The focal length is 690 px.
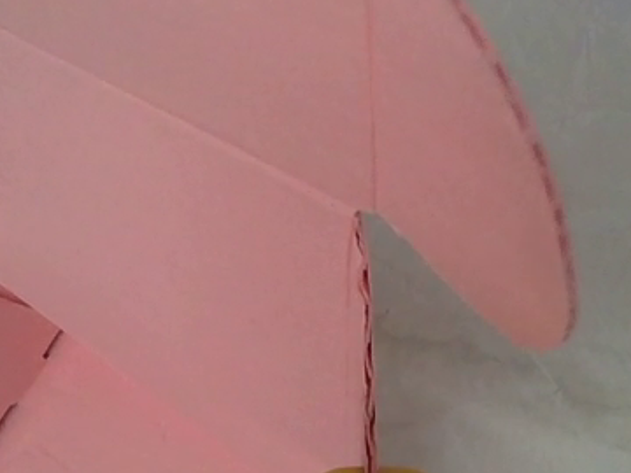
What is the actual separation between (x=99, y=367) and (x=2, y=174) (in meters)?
0.09

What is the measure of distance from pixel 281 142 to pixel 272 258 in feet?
0.08

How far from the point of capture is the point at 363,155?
3.47 inches

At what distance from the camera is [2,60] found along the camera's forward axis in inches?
5.49

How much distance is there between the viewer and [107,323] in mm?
181

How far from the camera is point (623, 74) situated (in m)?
0.22

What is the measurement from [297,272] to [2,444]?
188 mm

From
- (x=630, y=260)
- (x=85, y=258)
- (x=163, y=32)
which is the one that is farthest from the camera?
(x=630, y=260)

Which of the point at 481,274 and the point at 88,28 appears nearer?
the point at 481,274

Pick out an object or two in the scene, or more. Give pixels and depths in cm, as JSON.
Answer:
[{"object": "tray", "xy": [76, 461], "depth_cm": 23.7}]

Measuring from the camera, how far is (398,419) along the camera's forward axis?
0.21 metres

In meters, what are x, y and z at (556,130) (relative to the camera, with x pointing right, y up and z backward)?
(0.079, 0.035, -0.221)

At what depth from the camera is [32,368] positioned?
0.814ft

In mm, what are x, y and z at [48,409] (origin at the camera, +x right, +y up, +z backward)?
(-93, -60, -245)

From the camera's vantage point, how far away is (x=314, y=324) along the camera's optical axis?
0.12 metres

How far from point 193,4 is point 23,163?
0.277ft

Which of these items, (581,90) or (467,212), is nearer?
(467,212)

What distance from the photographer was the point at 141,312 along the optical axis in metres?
0.16
